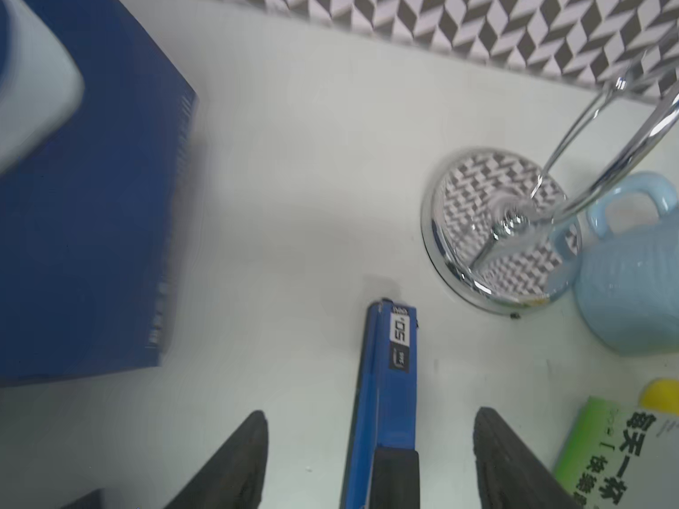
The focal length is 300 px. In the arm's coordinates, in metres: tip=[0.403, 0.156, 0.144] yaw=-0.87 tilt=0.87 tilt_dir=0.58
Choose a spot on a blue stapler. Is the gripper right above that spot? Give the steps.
Blue stapler: at (387, 382)
Going straight down, the gripper lands at: (330, 401)
Error right in the picture ≈ 0.032 m
Error up in the picture ≈ 0.013 m
Picture right, in the arm's axes = (cos(yaw), sin(yaw)) = (cos(-0.87), sin(-0.87)) = (0.645, -0.764)
Picture up, in the arm's axes = (-sin(yaw), cos(yaw)) = (0.764, 0.645)
Move = error right × picture right + error up × picture up = 0.032 × (0.645, -0.764) + 0.013 × (0.764, 0.645) = (0.031, -0.016) m
New position = tip + move = (0.403, 0.156) + (0.031, -0.016) = (0.434, 0.140) m
Length of the move = √(0.031² + (-0.016)²) = 0.035 m
Lined up (within 0.02 m)? 0.035 ≥ 0.02, so no
